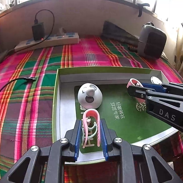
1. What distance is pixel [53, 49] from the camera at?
29 centimeters
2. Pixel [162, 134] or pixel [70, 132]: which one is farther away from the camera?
pixel [162, 134]
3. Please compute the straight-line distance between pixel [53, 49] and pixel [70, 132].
29 centimeters
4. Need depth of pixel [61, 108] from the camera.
15 centimeters
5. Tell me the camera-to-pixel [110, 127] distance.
13 centimeters
